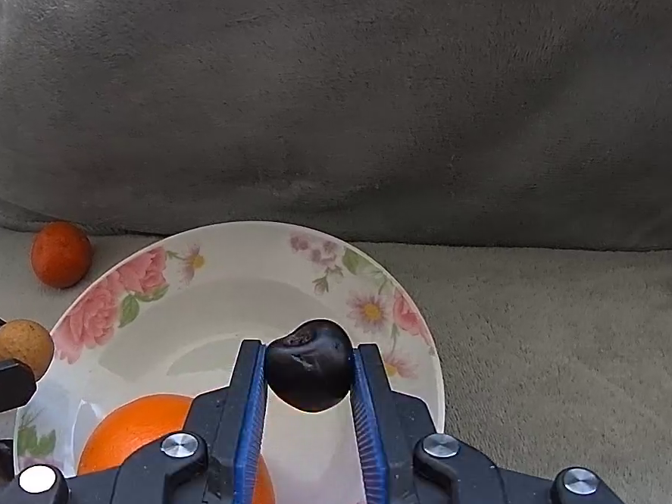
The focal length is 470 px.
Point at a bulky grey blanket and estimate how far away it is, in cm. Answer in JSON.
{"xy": [451, 48], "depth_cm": 15.2}
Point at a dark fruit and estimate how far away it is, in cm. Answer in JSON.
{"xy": [310, 376], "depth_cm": 10.9}
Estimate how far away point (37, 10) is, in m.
0.164
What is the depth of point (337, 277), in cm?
19.7
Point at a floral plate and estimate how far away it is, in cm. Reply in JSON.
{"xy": [398, 306], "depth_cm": 17.5}
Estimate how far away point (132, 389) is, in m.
0.198
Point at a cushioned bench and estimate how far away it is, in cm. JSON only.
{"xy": [640, 366], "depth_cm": 15.7}
